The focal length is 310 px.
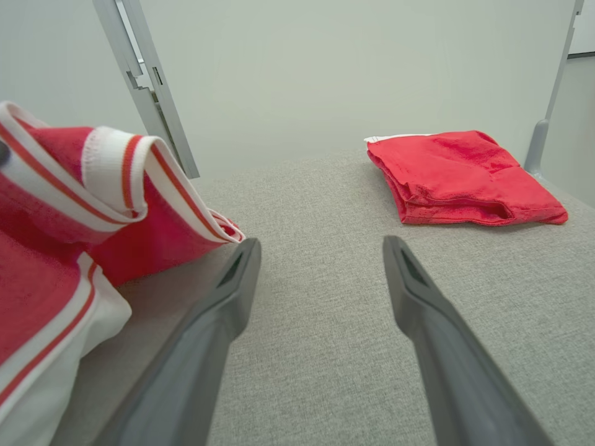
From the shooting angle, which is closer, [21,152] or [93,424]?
[21,152]

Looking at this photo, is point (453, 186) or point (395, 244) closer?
point (395, 244)

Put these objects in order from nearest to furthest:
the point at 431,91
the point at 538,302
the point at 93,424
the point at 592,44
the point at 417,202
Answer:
the point at 93,424 < the point at 538,302 < the point at 417,202 < the point at 431,91 < the point at 592,44

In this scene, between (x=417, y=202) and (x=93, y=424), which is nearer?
(x=93, y=424)

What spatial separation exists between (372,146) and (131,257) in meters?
0.286

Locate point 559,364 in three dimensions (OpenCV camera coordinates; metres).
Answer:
(0.160, 0.087, 0.177)

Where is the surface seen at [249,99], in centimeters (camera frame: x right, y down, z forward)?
(-10.9, -28.2, 70.1)

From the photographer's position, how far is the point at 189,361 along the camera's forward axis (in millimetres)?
66

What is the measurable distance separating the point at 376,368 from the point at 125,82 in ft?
2.396

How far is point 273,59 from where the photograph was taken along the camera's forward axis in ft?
2.172

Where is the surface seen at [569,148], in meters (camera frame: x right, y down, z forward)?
(1.401, -0.386, 1.492)

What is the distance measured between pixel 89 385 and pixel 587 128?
2385 millimetres

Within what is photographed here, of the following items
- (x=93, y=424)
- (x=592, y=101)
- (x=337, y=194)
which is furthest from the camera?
(x=592, y=101)

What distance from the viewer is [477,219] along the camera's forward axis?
0.899 ft

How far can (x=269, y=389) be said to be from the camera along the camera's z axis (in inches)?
7.48

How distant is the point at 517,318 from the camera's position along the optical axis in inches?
8.03

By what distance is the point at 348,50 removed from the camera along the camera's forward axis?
0.672 metres

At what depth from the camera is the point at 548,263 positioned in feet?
0.777

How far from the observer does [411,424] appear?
0.167 metres

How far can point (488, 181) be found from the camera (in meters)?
0.289

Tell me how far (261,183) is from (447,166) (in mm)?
227

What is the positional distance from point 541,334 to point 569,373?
0.027m

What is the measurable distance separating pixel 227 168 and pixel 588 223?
2.277 feet
